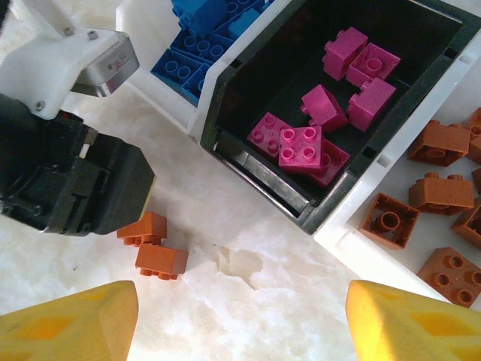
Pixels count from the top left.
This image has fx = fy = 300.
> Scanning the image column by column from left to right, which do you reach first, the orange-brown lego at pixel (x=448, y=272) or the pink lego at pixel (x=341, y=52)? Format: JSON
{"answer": "the pink lego"}
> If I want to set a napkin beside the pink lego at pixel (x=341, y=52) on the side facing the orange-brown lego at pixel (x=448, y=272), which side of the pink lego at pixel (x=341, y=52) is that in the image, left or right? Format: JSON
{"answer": "right"}
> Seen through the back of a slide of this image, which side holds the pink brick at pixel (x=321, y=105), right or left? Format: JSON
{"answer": "left"}
